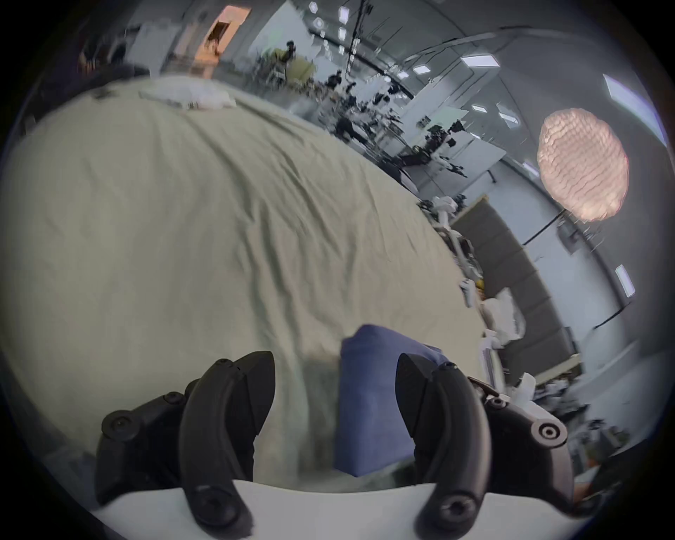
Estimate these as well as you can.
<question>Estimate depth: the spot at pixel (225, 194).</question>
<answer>About 21.6cm.</answer>
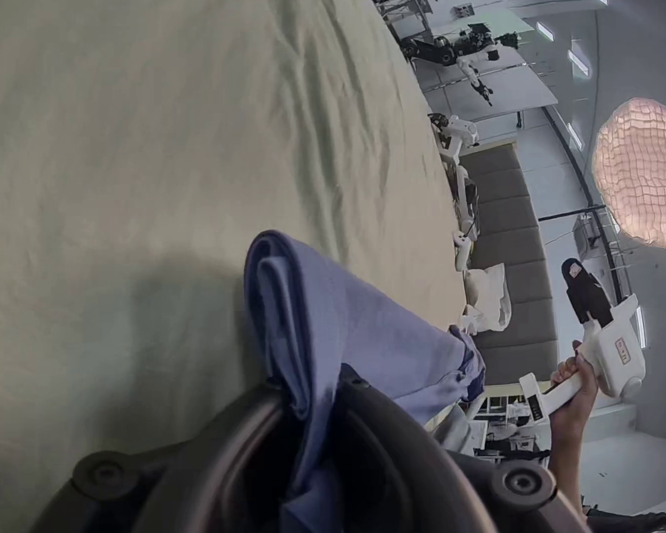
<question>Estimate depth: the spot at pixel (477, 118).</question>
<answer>About 242.1cm.</answer>
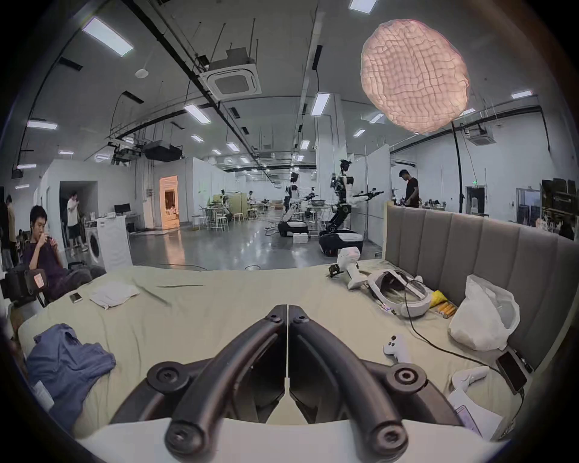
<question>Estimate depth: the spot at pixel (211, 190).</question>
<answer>About 685.8cm.</answer>
